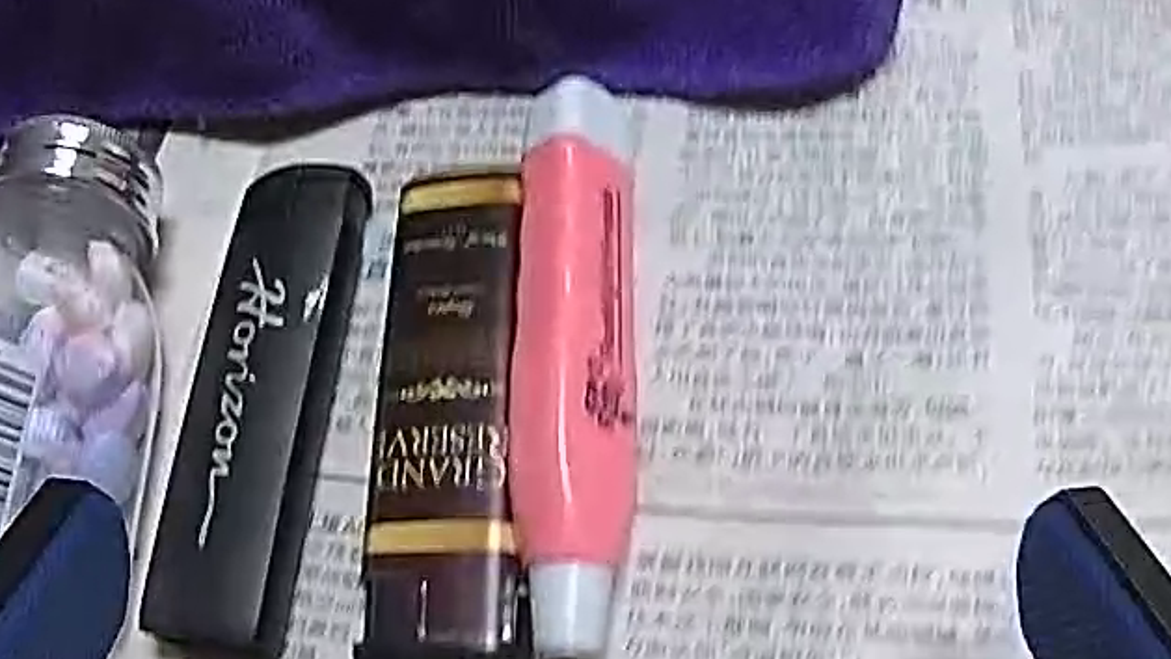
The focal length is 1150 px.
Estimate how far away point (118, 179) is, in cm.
17.7
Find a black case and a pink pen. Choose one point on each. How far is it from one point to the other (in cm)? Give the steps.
Black case: at (242, 483), depth ~ 15.4 cm
Pink pen: at (572, 382), depth ~ 14.9 cm
Gap across the image ~ 4.9 cm
Depth gap = 15.4 - 14.9 = 0.5 cm
Total distance = sqrt(gap across the image**2 + depth gap**2) = sqrt(4.9**2 + 0.5**2) = 4.9 cm
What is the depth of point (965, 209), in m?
0.17
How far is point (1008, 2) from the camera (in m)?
0.19
